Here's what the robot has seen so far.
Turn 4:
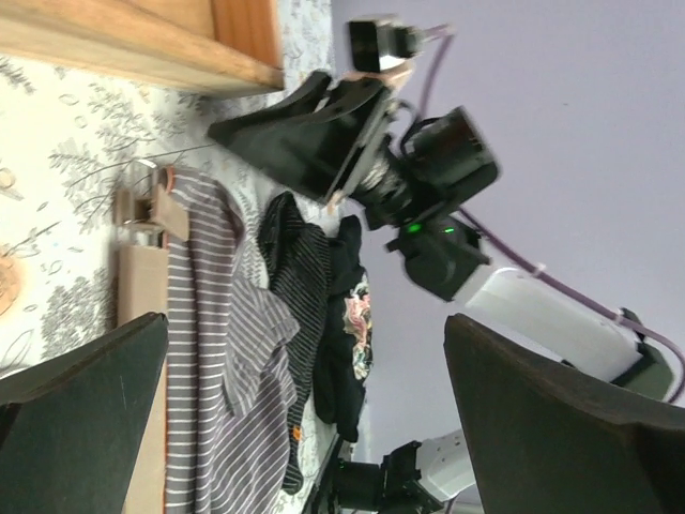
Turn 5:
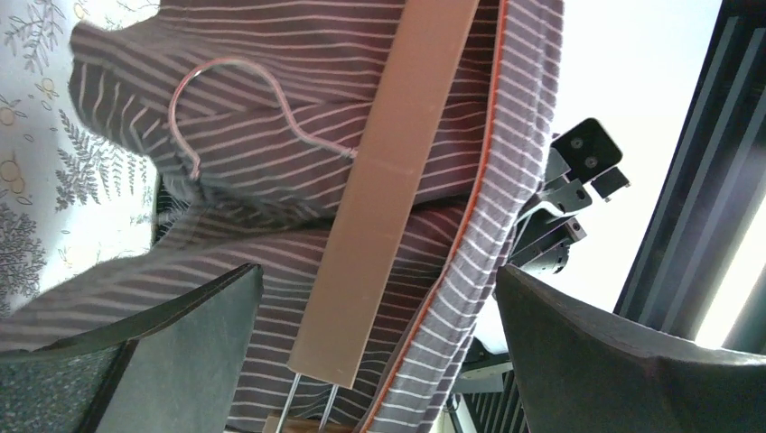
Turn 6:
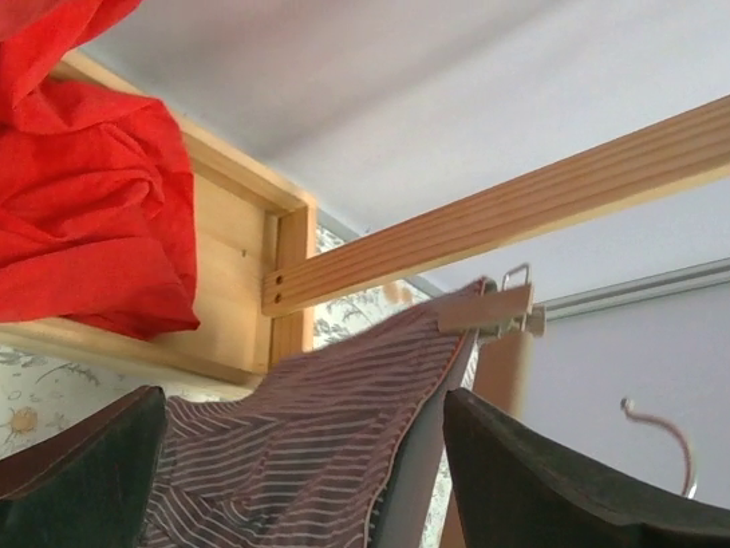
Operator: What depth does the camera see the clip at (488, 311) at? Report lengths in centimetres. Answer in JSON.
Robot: {"answer_cm": 30.7}
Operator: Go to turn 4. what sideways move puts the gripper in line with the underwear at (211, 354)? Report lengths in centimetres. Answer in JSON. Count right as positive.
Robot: {"right_cm": -6.2}
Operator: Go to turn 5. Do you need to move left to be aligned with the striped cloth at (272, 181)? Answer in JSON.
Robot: {"answer": true}
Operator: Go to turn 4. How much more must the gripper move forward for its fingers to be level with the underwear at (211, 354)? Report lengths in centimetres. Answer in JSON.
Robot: {"answer_cm": 6.2}
